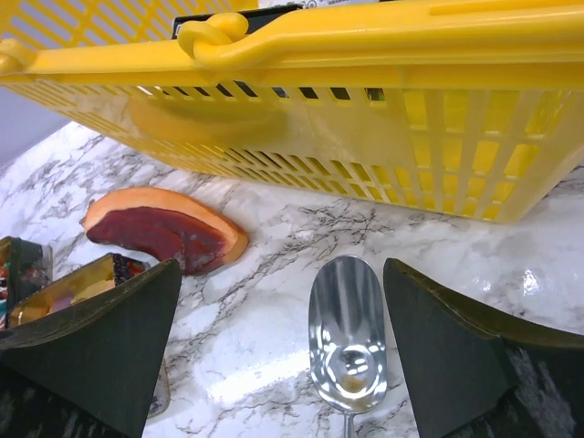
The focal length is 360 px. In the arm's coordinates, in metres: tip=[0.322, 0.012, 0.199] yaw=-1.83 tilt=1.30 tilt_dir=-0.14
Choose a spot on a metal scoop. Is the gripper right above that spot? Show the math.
Metal scoop: pixel (345, 312)
Spot straight below the gripper: (364, 313)
Gap right in the picture ≈ -0.014 m
Gap up in the picture ≈ 0.002 m
Picture right, in the arm's axes = (cos(yaw), sin(yaw)) = (cos(-1.83), sin(-1.83)) = (-0.256, -0.967)
Picture up, in the arm's axes = (-sin(yaw), cos(yaw)) = (0.967, -0.256)
Move = gap right × picture right + gap up × picture up = -0.014 × (-0.256, -0.967) + 0.002 × (0.967, -0.256) = (0.006, 0.013) m
New position = tip + move = (0.322, 0.012) + (0.006, 0.013) = (0.328, 0.025) m
Distance to move = √(0.006² + 0.013²) = 0.014 m
Lined up (within 0.02 m)? 0.014 < 0.02, so yes
